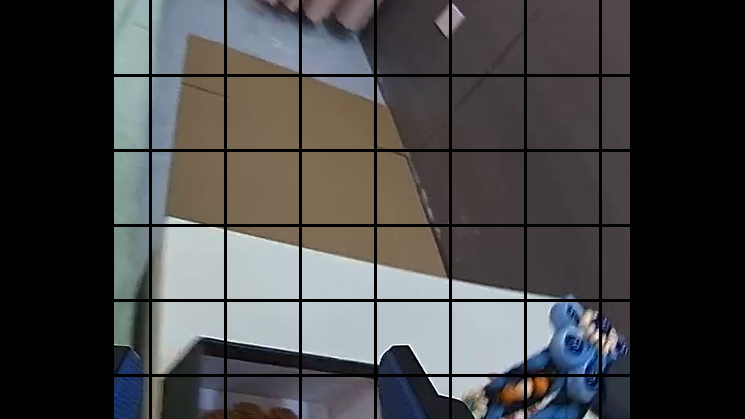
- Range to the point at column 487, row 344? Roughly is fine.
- Around 15 inches.
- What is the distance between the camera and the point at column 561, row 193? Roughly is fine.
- Around 37 inches.
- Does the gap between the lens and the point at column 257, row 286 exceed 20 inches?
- Nope.
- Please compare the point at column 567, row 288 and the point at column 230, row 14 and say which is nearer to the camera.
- The point at column 567, row 288.
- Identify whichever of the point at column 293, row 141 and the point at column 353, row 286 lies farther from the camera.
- The point at column 293, row 141.
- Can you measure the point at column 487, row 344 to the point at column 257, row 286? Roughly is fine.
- Around 8 inches.
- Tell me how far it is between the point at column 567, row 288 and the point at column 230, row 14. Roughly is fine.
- Around 49 inches.
